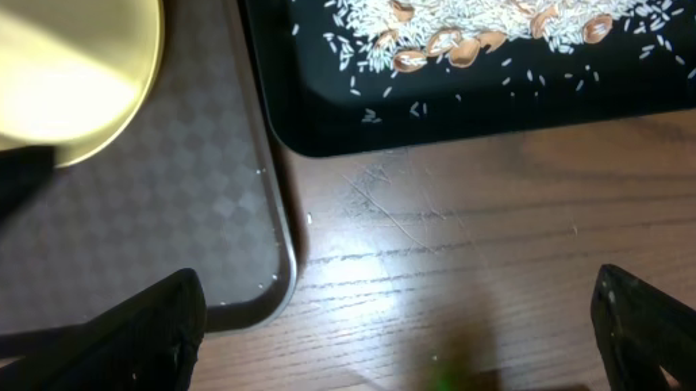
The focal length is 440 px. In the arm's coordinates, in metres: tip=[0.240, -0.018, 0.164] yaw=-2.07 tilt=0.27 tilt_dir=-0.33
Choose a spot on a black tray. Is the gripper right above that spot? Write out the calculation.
Black tray: pixel (503, 126)
Spot straight below the gripper: (404, 156)
Error right in the picture ≈ 0.057 m
Error up in the picture ≈ 0.022 m
Picture right, in the arm's axes = (cos(yaw), sin(yaw)) = (cos(-2.07), sin(-2.07)) = (-0.479, -0.878)
Picture up, in the arm's axes = (-sin(yaw), cos(yaw)) = (0.878, -0.479)
Move = error right × picture right + error up × picture up = 0.057 × (-0.479, -0.878) + 0.022 × (0.878, -0.479) = (-0.008, -0.061) m
New position = tip + move = (0.240, -0.018) + (-0.008, -0.061) = (0.232, -0.079) m
Length of the move = √((-0.008)² + (-0.061)²) = 0.062 m
Lined up (within 0.02 m)? 0.062 ≥ 0.02, so no
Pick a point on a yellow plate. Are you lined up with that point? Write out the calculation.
Yellow plate: pixel (42, 39)
Spot straight below the gripper: (404, 156)
Error right in the picture ≈ -0.223 m
Error up in the picture ≈ 0.070 m
Picture right, in the arm's axes = (cos(yaw), sin(yaw)) = (cos(-2.07), sin(-2.07)) = (-0.479, -0.878)
Picture up, in the arm's axes = (-sin(yaw), cos(yaw)) = (0.878, -0.479)
Move = error right × picture right + error up × picture up = -0.223 × (-0.479, -0.878) + 0.070 × (0.878, -0.479) = (0.168, 0.162) m
New position = tip + move = (0.240, -0.018) + (0.168, 0.162) = (0.408, 0.144) m
Length of the move = √(0.168² + 0.162²) = 0.233 m
Lined up (within 0.02 m)? 0.233 ≥ 0.02, so no
